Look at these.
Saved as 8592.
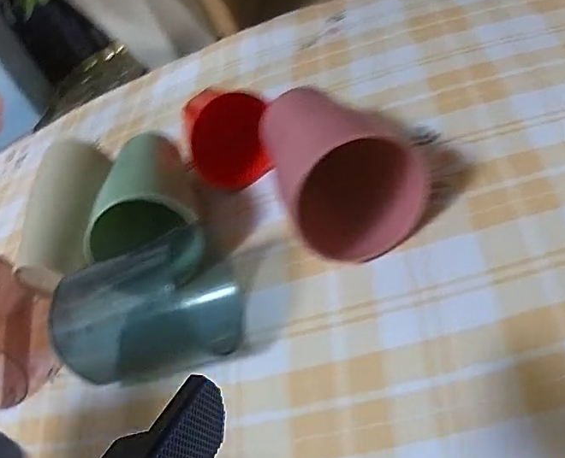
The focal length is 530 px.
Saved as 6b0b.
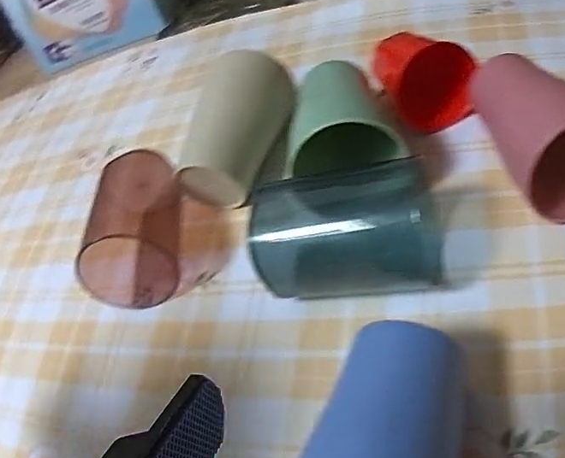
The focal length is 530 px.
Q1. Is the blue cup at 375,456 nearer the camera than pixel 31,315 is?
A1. yes

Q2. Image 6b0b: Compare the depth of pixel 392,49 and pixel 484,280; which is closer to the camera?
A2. pixel 484,280

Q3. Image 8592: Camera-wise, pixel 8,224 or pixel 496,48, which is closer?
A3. pixel 496,48

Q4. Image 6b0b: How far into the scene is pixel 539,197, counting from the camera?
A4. 281 millimeters

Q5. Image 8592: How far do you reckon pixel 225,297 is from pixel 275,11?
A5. 455 millimeters

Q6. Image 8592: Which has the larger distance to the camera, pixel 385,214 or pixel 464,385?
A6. pixel 385,214

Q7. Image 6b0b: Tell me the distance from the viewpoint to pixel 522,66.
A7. 291 millimeters

